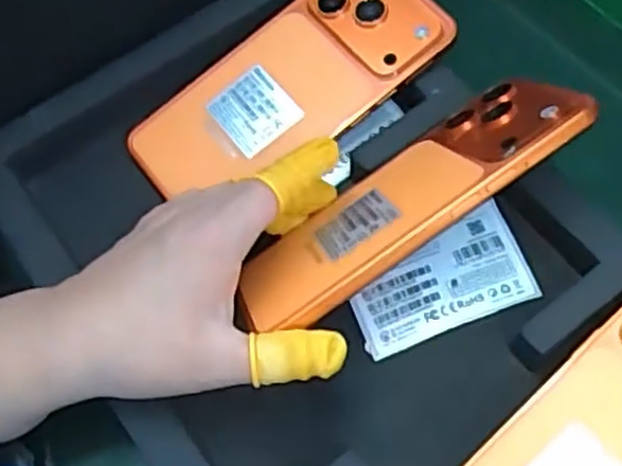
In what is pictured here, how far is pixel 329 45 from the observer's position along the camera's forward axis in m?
0.390

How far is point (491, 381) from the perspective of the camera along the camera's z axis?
1.060 feet

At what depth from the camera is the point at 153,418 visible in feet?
1.002

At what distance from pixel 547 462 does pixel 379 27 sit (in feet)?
0.732

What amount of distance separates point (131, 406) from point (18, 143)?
15.2cm

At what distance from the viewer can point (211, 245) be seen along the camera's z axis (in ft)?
0.969

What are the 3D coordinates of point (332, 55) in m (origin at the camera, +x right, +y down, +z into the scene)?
(0.011, -0.089, 0.388)

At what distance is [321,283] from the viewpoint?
302 millimetres

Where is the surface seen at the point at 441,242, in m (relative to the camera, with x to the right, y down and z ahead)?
(0.062, 0.004, 0.353)

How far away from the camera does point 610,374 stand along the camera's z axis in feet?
0.969

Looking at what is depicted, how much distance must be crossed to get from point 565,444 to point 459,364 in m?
0.058

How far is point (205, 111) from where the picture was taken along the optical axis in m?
0.391

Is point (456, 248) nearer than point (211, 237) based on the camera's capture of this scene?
No

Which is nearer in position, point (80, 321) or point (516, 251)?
point (80, 321)

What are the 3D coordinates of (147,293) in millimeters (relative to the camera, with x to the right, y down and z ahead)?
(-61, 23, 289)

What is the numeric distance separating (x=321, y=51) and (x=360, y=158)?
0.216ft

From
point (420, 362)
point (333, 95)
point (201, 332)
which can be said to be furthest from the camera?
point (333, 95)

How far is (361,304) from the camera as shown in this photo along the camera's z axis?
34.6 centimetres

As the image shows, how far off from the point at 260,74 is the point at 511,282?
16.2 centimetres

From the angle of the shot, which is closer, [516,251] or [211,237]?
[211,237]

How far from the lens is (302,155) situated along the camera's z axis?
1.055 feet

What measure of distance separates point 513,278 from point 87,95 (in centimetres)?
23.1

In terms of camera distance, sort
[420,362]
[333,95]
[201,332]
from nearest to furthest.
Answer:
[201,332] → [420,362] → [333,95]
